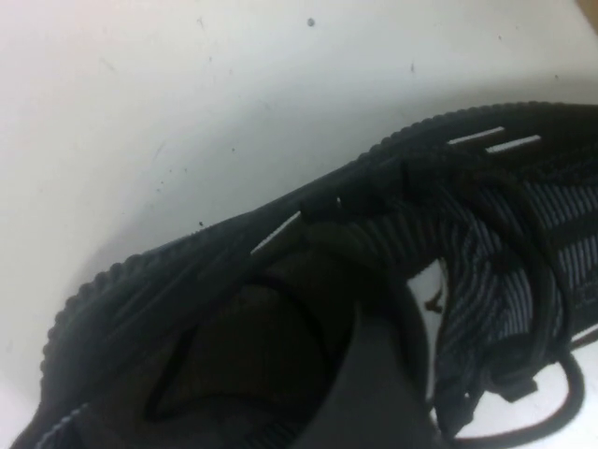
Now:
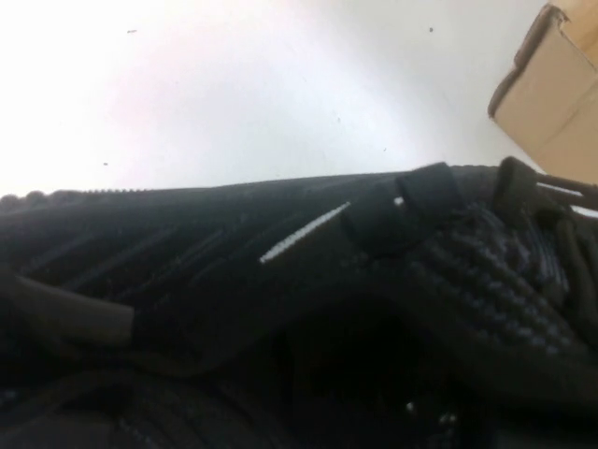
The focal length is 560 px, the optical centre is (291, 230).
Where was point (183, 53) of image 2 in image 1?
out of view
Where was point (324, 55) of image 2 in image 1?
out of view
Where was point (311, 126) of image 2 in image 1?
out of view
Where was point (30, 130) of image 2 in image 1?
out of view
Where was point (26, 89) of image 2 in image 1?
out of view
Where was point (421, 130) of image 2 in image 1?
out of view
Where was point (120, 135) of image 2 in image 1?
out of view
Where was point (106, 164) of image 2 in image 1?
out of view
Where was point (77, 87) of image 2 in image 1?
out of view
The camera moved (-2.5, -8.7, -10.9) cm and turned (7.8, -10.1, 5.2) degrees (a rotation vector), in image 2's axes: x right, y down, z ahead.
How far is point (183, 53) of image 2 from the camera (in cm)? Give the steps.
In image 1: out of view, so can't triangulate
Depth by eye: about 41.4 cm
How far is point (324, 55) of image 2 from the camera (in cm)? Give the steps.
In image 1: out of view, so can't triangulate
Depth by eye: about 39.7 cm
